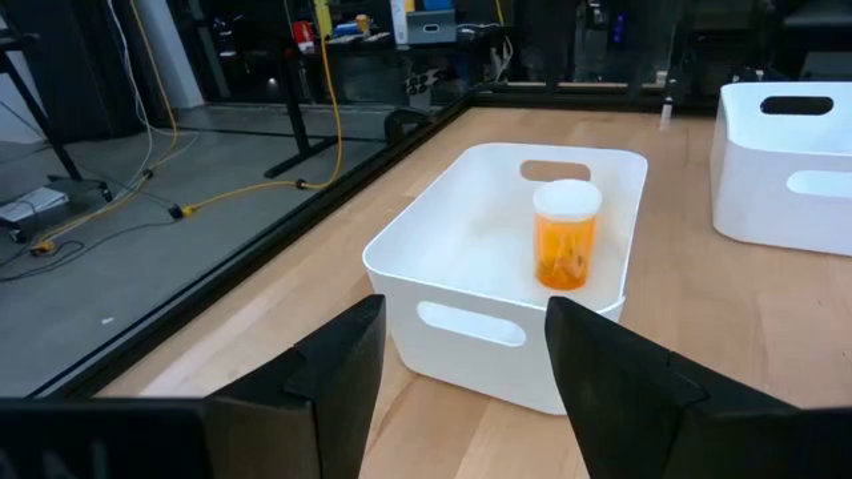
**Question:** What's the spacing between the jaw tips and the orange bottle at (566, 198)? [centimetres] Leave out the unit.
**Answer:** 21.3

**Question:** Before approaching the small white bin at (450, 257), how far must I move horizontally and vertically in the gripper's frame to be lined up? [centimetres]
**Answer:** 0.6 to the right, then 7.5 down

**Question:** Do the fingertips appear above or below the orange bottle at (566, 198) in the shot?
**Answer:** below

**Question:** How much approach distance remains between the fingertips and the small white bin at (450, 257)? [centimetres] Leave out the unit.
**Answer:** 23.0

